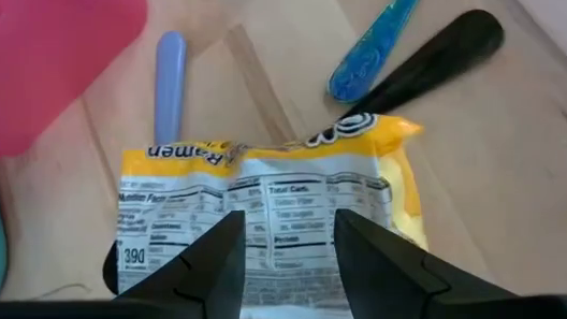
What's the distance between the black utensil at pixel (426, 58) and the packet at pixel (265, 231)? 9.6 cm.
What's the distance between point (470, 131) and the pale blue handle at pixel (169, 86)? 15.2 cm.
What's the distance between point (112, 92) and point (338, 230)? 19.4 cm.
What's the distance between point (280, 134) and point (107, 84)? 13.9 cm.
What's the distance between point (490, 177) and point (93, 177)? 23.2 cm.
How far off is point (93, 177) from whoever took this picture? 23.5 cm.
